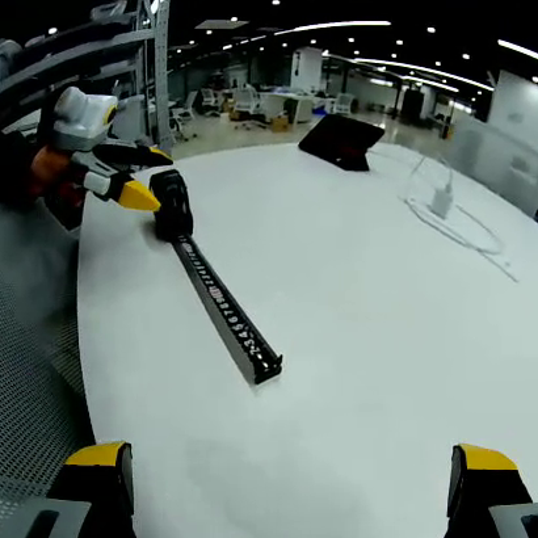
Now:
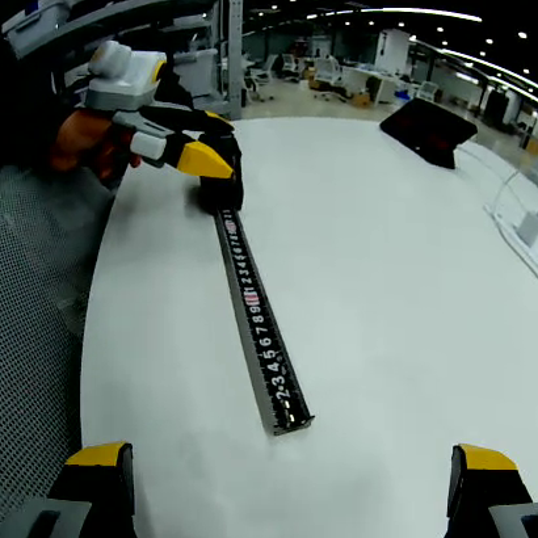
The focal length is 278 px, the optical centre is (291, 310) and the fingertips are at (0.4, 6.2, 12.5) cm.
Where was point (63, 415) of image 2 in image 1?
[64, 416]
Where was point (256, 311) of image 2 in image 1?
[229, 313]
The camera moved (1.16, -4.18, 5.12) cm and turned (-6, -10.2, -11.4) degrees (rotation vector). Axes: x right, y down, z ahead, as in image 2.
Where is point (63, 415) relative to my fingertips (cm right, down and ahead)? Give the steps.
In image 1: (64, 416)
Lens distortion: too large to triangulate
Depth by eye ≈ 14.2 cm
Right of the camera ≈ -16.7 cm
Down from the camera ≈ 7.7 cm
From the fingertips = (right, down, depth) - fingertips = (-16.7, 7.7, 14.2) - (0.4, 6.2, 12.5) = (-17.1, 1.5, 1.7) cm
Between the fingers? no
